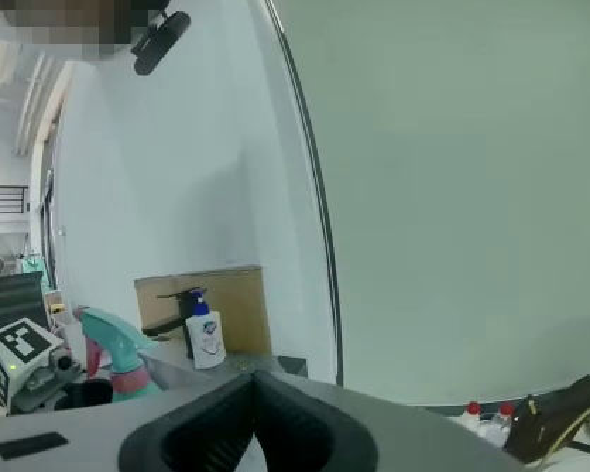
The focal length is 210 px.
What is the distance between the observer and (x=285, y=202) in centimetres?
45.1

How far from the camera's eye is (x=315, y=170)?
25.11 inches

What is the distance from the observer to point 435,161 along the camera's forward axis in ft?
1.74

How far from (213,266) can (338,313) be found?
1.283 feet

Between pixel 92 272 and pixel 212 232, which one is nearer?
pixel 212 232

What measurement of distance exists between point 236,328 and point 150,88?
1.02 m

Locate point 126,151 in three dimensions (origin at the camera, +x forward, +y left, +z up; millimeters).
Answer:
(763, 739, 408)

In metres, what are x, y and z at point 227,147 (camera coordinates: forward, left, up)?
(0.542, 0.173, 0.241)

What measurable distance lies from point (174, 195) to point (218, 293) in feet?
1.18

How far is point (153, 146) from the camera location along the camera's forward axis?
676 mm

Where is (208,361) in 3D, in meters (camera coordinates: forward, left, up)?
(0.368, 0.174, -0.257)

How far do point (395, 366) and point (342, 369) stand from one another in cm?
16.7

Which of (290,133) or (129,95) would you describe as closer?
(290,133)

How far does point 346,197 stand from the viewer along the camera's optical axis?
614mm

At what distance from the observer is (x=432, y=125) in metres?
0.53

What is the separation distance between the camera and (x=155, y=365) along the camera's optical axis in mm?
406

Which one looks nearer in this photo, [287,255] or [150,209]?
[287,255]

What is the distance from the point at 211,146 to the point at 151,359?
611 millimetres

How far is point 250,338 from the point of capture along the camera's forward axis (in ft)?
1.50

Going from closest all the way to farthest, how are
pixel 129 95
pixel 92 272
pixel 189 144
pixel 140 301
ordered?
pixel 189 144, pixel 140 301, pixel 129 95, pixel 92 272

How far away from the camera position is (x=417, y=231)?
21.58 inches

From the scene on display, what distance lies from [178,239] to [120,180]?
53.3 centimetres

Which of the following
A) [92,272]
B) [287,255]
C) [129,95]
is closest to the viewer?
[287,255]
